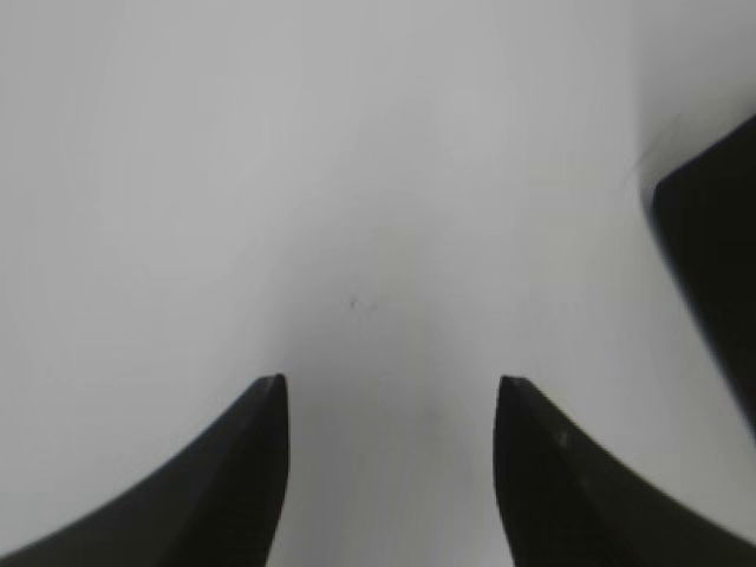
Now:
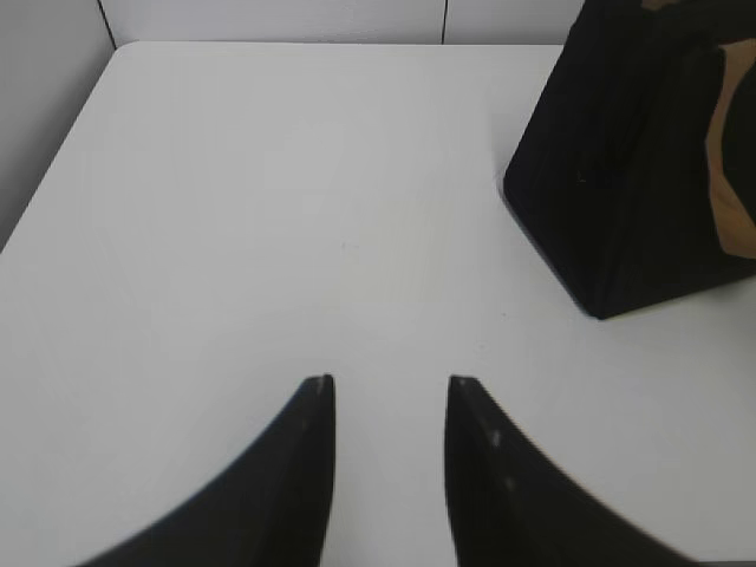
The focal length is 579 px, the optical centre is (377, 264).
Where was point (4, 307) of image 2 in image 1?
out of view
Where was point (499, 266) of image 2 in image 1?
[625, 376]
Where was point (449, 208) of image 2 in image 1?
[546, 233]
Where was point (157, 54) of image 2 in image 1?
out of view
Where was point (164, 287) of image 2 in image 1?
[38, 381]
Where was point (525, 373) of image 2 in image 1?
out of view
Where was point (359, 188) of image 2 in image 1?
[386, 179]
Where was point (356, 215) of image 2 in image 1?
[374, 241]
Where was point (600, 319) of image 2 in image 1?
out of view
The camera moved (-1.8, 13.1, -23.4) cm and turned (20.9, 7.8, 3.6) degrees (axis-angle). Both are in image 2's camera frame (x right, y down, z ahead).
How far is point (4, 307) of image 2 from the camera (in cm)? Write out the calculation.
In image 1: out of view, so can't triangulate
Depth ≈ 41.7 cm
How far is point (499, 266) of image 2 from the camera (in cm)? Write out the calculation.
In image 1: (625, 376)
Lens distortion: small
Without the rotation = (625, 376) rotated by (-20.9, -7.8, -3.6) degrees = (578, 594)
Parallax in y = 594 − 266 = 328 px
Pixels from centre = 594 − 264 = 330 px
Depth = (focal length × move down − pixels from centre × move ahead) / parallax = (579 × 13.1 − 330 × (-23.4)) / 328 = (7584.9 − (-7722)) / 328 = 15306.9 / 328 = 46.7 cm
